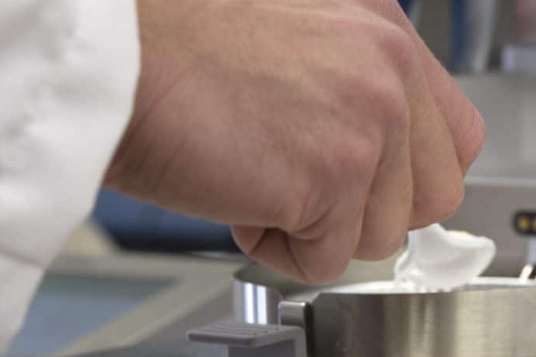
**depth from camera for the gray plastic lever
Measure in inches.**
The depth is 31.4 inches.

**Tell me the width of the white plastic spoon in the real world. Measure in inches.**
Around 1.0 inches across.

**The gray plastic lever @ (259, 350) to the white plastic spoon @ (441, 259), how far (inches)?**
About 3.3 inches.

